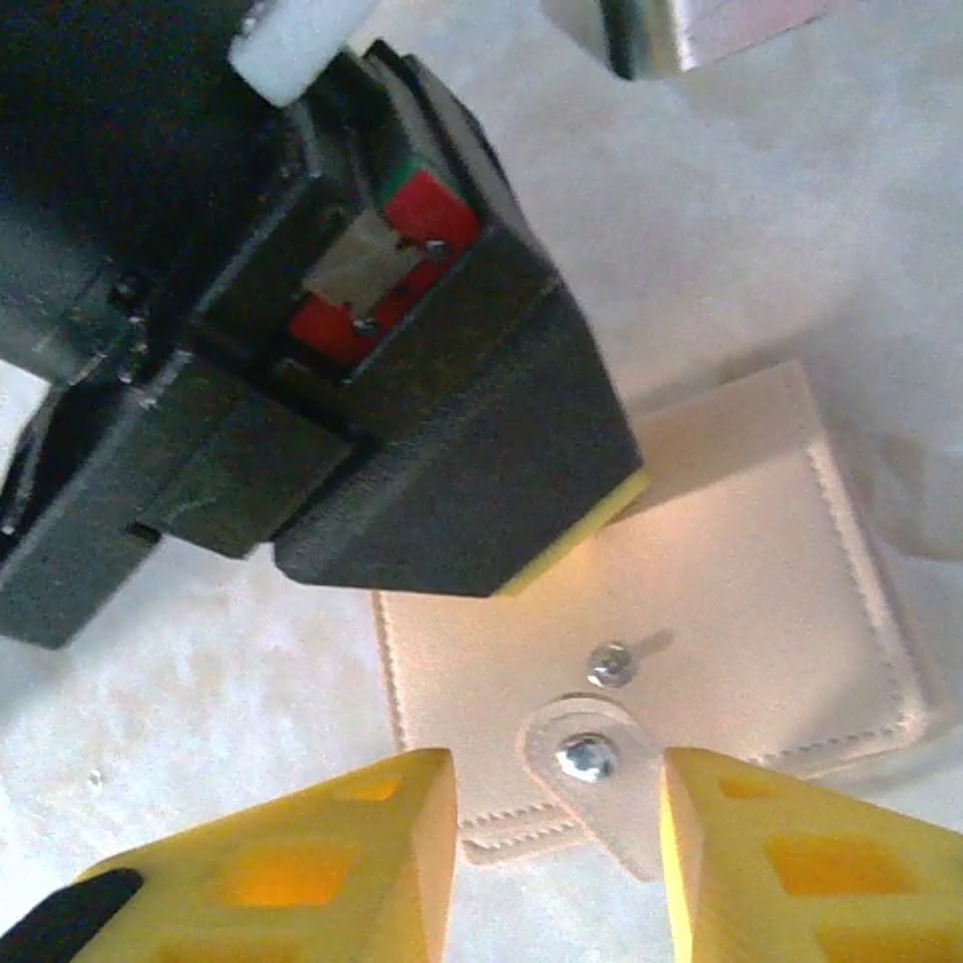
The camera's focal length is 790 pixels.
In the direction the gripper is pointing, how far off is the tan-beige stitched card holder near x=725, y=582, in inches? 2.7 in
